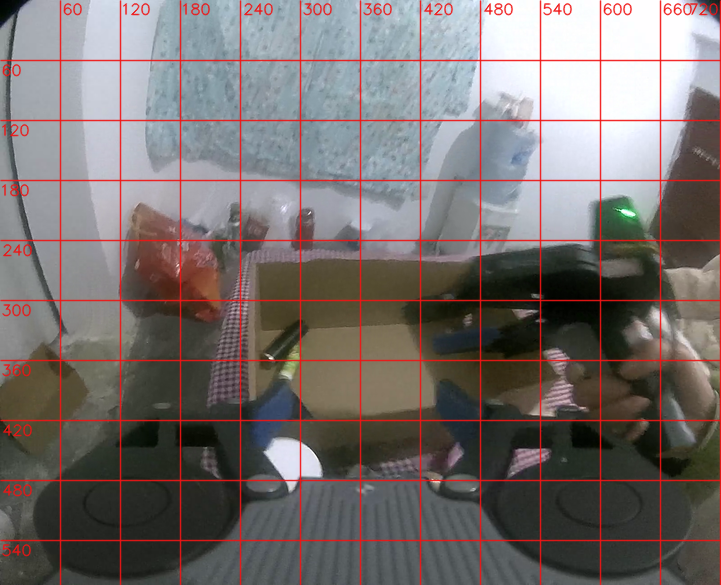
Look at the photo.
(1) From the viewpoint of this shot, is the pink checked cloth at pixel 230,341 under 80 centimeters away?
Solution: yes
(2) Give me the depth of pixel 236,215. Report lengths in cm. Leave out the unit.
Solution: 130.9
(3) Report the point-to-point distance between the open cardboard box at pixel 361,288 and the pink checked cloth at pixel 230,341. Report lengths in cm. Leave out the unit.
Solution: 18.9
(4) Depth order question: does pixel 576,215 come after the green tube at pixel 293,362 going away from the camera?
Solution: yes
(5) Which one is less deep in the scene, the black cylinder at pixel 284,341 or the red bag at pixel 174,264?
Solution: black cylinder
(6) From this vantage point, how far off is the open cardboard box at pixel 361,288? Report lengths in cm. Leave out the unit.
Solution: 45.2
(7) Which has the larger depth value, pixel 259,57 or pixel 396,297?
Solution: pixel 259,57
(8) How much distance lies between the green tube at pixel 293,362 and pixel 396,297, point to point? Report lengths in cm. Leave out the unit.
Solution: 17.0
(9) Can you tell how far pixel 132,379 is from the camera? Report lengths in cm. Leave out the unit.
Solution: 81.5
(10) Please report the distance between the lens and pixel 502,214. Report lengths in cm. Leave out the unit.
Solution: 141.6
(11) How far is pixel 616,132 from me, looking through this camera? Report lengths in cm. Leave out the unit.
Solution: 146.3
